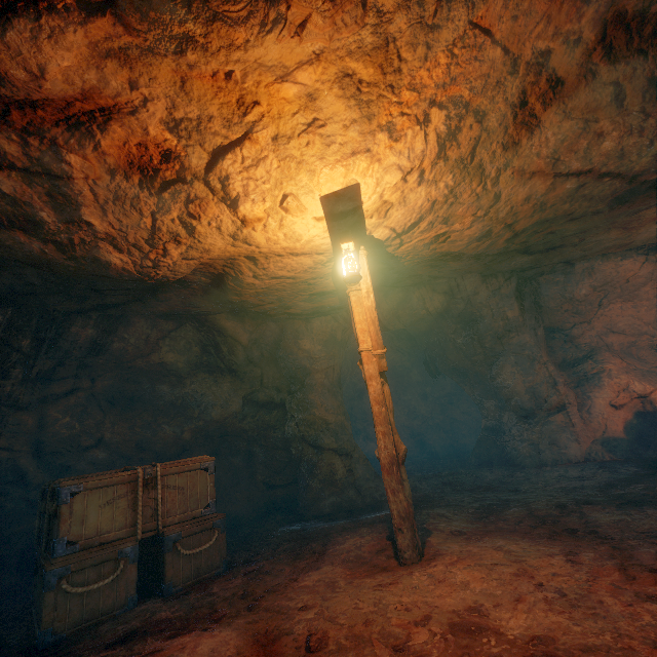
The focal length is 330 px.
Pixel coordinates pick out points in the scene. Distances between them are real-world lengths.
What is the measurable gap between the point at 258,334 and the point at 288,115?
6.39 m

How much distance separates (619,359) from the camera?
9.62 metres

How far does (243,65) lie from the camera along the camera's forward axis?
2.70m

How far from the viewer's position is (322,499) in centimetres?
798

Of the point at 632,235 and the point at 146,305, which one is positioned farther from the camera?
the point at 632,235

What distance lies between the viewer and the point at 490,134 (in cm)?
442

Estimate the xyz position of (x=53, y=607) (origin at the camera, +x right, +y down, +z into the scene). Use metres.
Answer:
(-3.19, 3.24, 3.81)

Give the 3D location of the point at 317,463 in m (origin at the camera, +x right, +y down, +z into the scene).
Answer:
(-0.28, 3.44, 8.38)

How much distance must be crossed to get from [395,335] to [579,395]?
610 centimetres

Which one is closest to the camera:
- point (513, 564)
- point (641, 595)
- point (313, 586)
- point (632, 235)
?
point (641, 595)

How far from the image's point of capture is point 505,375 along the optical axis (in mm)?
9641

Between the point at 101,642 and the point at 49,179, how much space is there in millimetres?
4999

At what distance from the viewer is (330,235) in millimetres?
5055

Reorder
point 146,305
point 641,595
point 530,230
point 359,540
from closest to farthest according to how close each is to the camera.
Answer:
point 641,595
point 359,540
point 530,230
point 146,305

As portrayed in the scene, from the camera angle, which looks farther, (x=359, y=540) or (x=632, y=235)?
(x=632, y=235)

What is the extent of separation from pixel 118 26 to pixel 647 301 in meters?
12.9

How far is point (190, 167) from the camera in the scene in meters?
3.73

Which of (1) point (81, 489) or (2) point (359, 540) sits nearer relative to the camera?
(1) point (81, 489)

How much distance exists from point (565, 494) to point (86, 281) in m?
9.83

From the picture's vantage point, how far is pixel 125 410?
8.27 metres

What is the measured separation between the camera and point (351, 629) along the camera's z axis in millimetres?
2967

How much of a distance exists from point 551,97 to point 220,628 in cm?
727

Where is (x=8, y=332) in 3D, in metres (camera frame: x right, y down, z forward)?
(-6.14, 0.07, 6.31)
